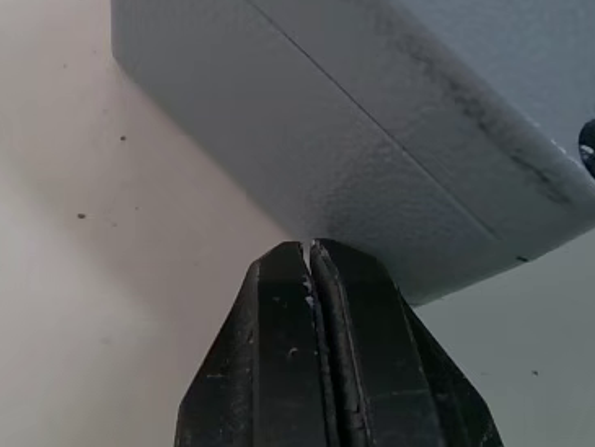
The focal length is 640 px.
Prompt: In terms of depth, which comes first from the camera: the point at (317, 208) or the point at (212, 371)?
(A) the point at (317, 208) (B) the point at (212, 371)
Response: B

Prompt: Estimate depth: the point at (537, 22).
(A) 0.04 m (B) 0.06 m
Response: B

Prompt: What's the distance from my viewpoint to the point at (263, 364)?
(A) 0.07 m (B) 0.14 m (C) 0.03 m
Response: A

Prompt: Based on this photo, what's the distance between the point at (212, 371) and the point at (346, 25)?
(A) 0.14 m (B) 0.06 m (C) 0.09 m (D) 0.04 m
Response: D

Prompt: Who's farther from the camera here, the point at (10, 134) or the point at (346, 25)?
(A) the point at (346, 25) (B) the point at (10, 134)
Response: B

